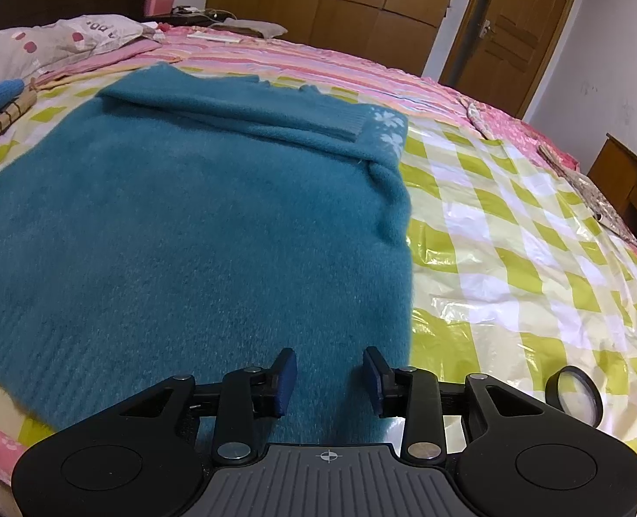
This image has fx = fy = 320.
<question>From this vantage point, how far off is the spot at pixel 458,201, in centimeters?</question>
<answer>34.7 centimeters.</answer>
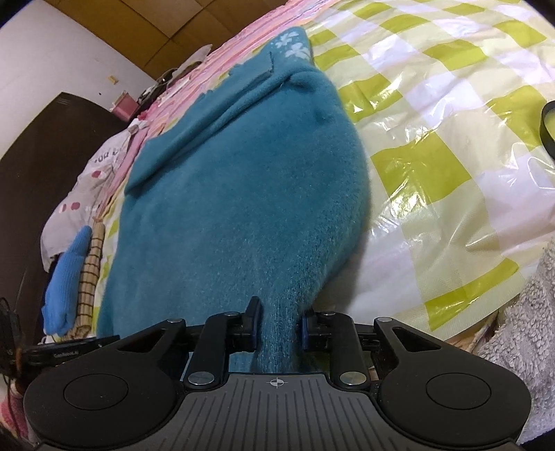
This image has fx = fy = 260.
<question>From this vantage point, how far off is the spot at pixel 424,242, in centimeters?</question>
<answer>12.5 centimeters.</answer>
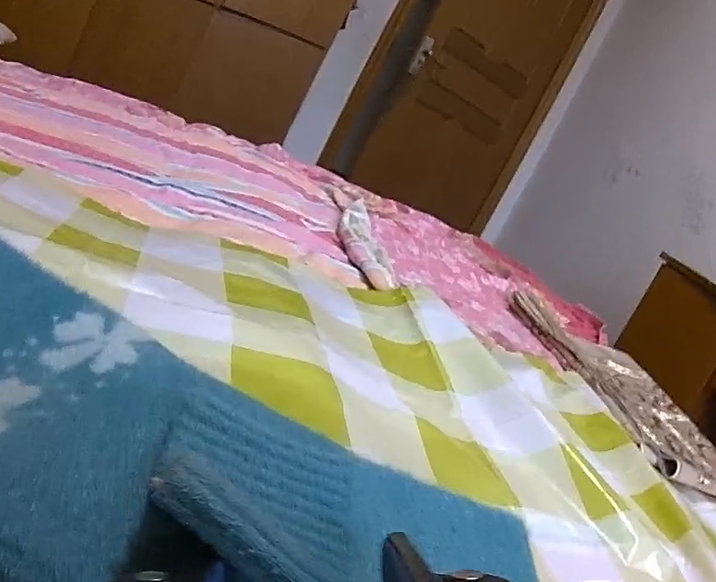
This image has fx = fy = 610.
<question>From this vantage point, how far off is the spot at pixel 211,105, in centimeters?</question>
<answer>207.3 centimeters.</answer>
